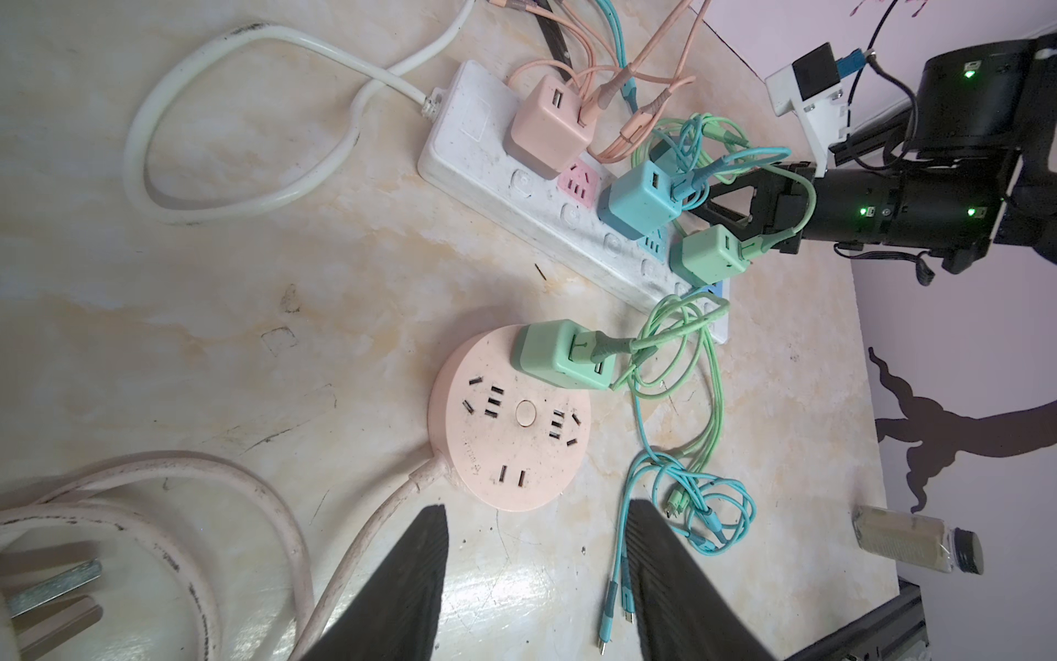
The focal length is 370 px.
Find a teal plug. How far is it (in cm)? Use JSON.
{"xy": [636, 205], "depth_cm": 25.5}
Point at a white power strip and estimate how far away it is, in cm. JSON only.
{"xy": [545, 210], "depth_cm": 25.2}
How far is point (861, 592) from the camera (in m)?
0.478
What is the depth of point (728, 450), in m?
0.373
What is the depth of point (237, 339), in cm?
17.4
